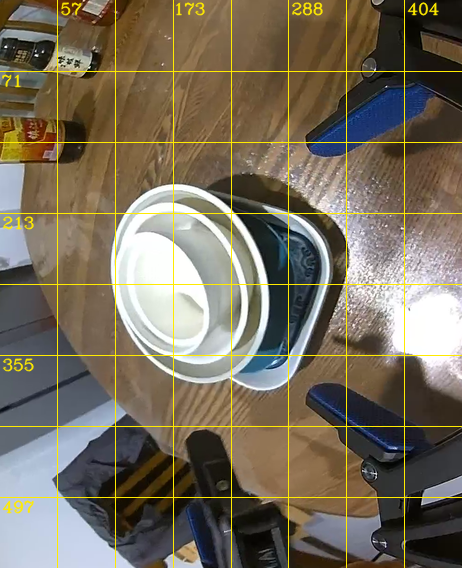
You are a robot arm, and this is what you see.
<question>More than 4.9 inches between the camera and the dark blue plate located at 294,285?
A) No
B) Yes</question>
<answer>B) Yes</answer>
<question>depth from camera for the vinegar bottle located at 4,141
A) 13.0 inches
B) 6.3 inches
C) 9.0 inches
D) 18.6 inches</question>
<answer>C) 9.0 inches</answer>
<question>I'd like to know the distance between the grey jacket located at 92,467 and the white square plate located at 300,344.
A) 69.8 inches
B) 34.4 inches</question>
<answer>B) 34.4 inches</answer>
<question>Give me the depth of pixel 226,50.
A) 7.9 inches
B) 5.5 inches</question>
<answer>A) 7.9 inches</answer>
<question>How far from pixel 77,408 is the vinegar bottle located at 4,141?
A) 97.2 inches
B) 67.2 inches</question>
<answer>B) 67.2 inches</answer>
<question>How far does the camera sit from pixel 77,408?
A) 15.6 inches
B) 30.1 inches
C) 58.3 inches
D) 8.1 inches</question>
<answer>C) 58.3 inches</answer>
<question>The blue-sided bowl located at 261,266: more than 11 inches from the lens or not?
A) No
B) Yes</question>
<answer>A) No</answer>
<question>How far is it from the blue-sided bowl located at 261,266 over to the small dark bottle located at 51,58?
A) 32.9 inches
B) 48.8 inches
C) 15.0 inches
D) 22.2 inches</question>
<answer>C) 15.0 inches</answer>
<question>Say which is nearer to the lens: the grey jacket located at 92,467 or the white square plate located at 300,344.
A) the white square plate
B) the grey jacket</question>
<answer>A) the white square plate</answer>
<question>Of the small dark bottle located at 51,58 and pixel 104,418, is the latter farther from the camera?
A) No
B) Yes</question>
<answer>B) Yes</answer>
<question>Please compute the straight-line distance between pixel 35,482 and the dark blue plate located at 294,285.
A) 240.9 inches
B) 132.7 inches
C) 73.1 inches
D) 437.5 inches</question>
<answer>C) 73.1 inches</answer>
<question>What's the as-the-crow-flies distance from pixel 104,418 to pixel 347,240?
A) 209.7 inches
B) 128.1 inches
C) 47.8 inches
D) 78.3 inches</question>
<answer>D) 78.3 inches</answer>
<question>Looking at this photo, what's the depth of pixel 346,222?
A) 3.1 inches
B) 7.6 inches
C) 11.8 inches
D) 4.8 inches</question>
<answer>B) 7.6 inches</answer>
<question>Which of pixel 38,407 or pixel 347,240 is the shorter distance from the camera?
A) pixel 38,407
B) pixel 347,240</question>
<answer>B) pixel 347,240</answer>
